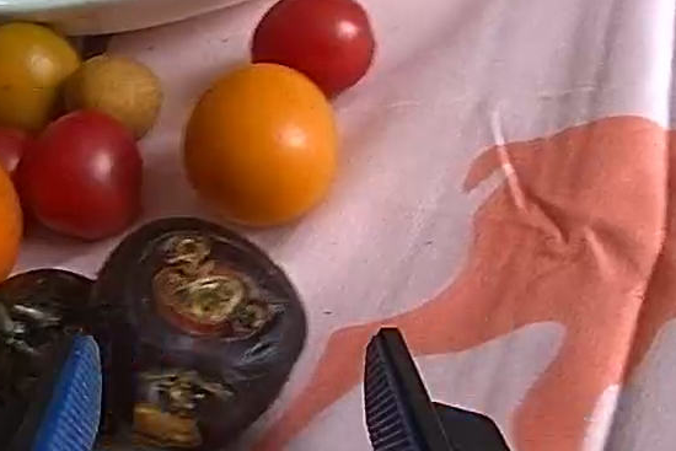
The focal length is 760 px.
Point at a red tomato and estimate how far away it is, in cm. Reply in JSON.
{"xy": [315, 33], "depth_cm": 19.4}
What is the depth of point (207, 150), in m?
0.169
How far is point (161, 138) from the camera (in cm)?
21.6
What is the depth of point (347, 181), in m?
0.181
